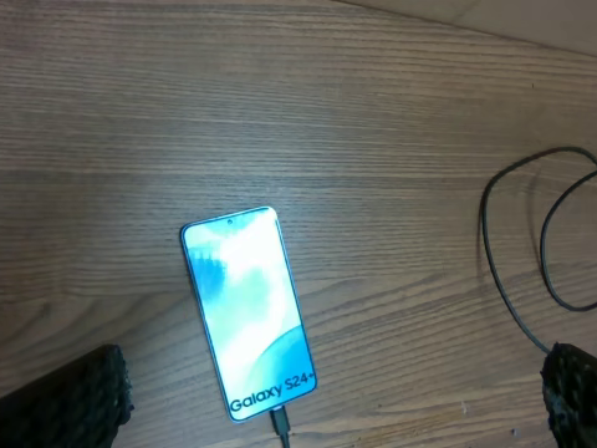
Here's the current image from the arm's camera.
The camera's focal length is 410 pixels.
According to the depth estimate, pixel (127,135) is thirty-one centimetres from the camera.
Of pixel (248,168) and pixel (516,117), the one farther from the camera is pixel (516,117).
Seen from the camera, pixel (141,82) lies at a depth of thirty-one centimetres.
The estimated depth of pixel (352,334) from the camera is thirty-six centimetres.
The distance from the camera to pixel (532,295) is forty-three centimetres.
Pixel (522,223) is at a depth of forty-three centimetres.
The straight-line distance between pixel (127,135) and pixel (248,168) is nine centimetres.
